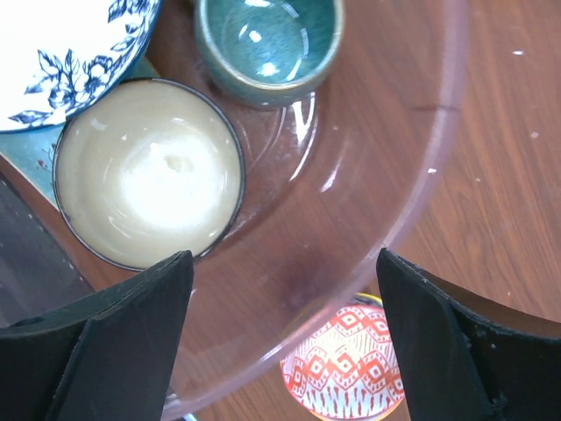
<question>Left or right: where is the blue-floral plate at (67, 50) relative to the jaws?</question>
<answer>left</answer>
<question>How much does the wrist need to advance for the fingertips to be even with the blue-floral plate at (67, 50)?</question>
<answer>13.8 cm</answer>
